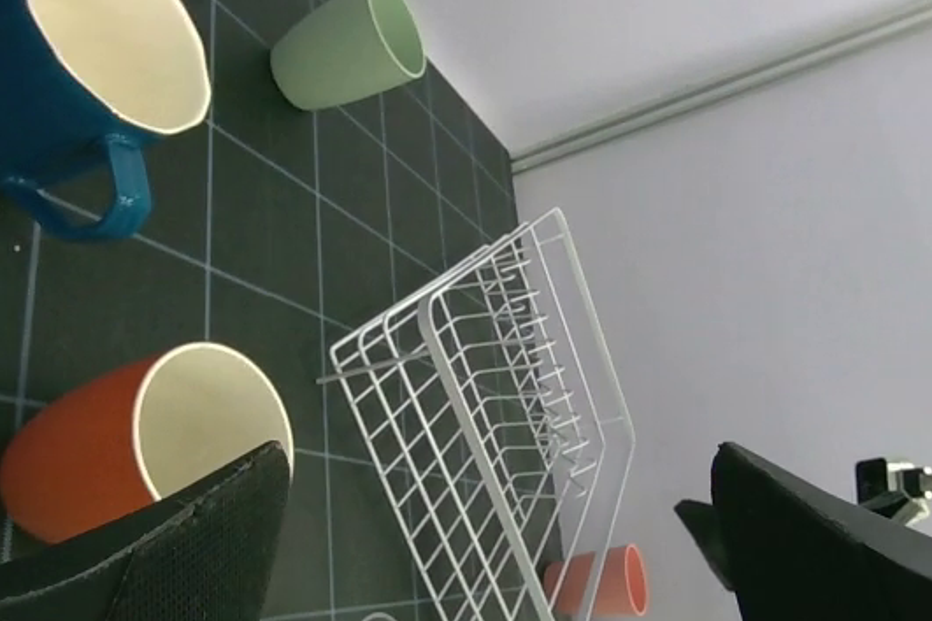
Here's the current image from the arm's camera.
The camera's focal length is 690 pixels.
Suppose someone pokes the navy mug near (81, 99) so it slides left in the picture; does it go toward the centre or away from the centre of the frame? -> away from the centre
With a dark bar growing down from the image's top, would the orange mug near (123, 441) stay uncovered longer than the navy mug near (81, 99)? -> yes
